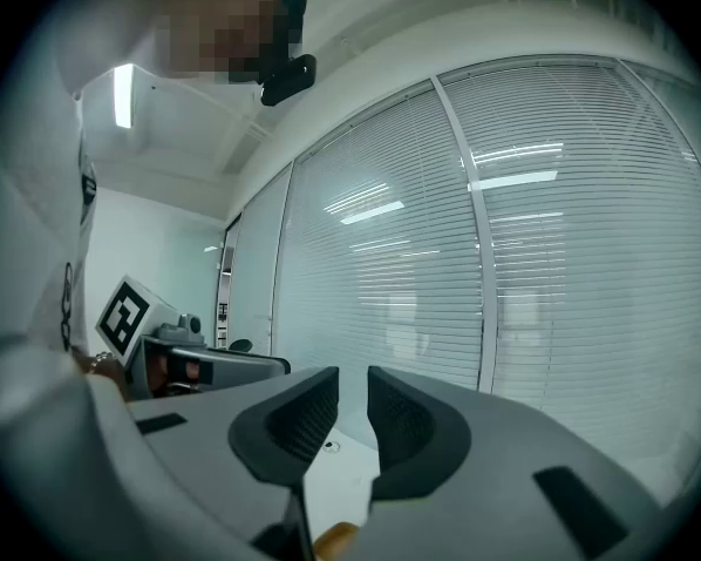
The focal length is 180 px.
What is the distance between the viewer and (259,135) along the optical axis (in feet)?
5.881

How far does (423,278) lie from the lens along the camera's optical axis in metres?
0.511

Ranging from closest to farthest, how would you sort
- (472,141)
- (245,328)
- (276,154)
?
(472,141), (245,328), (276,154)

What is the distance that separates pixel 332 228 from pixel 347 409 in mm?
779

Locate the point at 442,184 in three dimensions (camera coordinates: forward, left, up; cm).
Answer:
(49.7, -29.7, 31.5)

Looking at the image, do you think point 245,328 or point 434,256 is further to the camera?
point 245,328

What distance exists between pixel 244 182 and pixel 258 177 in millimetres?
697

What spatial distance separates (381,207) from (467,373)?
2.050 ft

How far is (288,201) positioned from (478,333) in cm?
124.6

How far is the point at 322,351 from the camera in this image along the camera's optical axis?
73.5cm

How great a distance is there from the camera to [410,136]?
59.2 centimetres

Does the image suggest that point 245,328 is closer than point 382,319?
No

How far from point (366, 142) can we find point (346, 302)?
779 millimetres

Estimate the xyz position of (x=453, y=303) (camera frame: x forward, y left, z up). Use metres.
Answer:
(0.446, -0.285, -0.063)

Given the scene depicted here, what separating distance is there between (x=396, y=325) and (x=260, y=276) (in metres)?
1.046

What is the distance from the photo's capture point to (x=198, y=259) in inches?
87.67

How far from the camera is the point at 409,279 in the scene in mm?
540

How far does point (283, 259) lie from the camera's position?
1.036 m

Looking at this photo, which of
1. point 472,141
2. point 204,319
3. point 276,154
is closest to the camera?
point 472,141

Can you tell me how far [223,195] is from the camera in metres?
2.490

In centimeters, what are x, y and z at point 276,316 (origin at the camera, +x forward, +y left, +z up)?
(100.9, 44.6, -21.2)

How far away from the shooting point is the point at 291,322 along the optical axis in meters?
0.908
